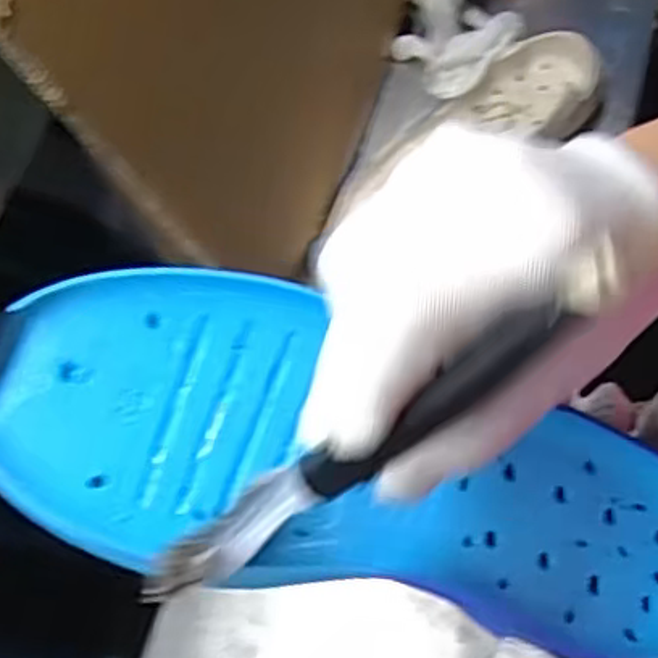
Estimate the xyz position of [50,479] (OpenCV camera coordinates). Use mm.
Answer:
(-78, 42, 280)

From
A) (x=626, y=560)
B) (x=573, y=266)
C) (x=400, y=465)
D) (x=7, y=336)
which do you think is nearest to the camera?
(x=573, y=266)

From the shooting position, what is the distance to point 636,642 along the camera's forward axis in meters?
0.30

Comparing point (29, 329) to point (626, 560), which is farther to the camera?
point (626, 560)

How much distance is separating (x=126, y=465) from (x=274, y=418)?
0.156 ft

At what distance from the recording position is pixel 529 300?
207mm

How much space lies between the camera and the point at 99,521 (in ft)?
0.92

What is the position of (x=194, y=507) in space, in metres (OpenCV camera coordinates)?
(-0.040, 0.054, 0.294)

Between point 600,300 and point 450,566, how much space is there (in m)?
0.14

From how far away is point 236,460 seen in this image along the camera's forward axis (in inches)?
11.86

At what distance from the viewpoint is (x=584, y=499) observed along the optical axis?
317 mm

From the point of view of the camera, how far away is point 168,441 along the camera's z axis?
29.7 centimetres

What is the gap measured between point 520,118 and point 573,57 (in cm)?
6.8

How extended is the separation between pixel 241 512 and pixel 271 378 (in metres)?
0.05

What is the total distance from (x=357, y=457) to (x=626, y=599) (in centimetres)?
13.9

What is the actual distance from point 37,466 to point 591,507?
180 mm

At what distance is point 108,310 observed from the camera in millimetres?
294

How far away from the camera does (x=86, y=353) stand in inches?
11.46

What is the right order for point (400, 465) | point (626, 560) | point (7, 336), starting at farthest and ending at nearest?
point (626, 560) → point (7, 336) → point (400, 465)

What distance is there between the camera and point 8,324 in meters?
0.28

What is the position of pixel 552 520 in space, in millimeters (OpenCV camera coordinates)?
(78, 66, 313)

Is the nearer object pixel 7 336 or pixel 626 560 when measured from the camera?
pixel 7 336
